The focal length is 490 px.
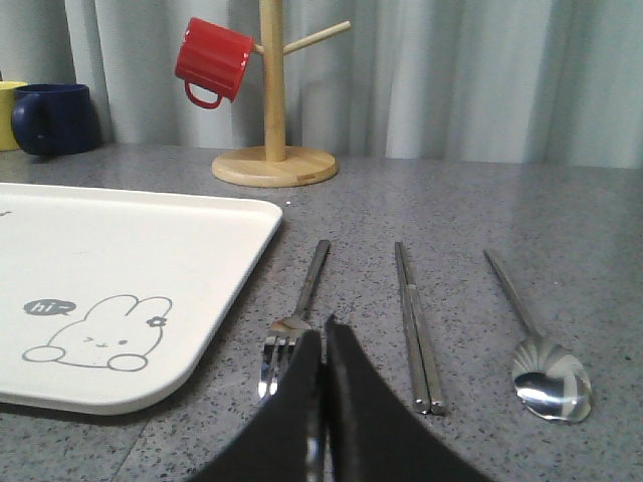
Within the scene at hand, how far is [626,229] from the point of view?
442 mm

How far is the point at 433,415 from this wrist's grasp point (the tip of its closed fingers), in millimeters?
137

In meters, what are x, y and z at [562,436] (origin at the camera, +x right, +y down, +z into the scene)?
(0.109, 0.092, 0.222)

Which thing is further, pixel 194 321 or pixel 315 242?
pixel 315 242

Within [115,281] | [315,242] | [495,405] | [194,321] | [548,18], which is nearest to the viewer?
[495,405]

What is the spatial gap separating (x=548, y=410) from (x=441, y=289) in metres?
0.12

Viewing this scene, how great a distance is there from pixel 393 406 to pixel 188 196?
1.345 feet

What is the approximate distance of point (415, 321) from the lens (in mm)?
300

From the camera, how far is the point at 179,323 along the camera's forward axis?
29.3 centimetres

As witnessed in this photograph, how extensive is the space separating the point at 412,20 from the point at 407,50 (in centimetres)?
3.4

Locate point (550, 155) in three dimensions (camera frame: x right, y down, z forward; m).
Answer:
(0.298, -0.096, 0.641)

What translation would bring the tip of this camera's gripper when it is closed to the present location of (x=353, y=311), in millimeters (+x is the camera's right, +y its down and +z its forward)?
(19, 20, 195)

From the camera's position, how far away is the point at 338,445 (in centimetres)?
8.7

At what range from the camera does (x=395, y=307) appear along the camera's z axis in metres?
0.32

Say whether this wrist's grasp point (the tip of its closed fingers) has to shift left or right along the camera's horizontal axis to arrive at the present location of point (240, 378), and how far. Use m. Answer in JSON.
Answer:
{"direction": "left", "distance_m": 0.042}

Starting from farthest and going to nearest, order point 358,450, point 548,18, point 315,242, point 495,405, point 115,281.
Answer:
point 548,18, point 315,242, point 115,281, point 495,405, point 358,450

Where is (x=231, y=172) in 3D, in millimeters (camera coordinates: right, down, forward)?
(-96, -63, 548)

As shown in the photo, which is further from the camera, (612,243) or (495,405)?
(612,243)

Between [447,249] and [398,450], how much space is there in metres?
0.34

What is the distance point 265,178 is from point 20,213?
230mm

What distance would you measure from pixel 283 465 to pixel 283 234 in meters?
0.36

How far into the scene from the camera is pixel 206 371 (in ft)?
0.84

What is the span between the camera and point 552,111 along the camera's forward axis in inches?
24.36

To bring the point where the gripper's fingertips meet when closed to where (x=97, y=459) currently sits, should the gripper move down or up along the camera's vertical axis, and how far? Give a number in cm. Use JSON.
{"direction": "down", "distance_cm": 6.3}

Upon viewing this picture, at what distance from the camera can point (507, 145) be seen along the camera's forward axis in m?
0.64

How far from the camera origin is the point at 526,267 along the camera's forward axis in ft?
1.22

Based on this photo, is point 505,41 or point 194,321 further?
point 505,41
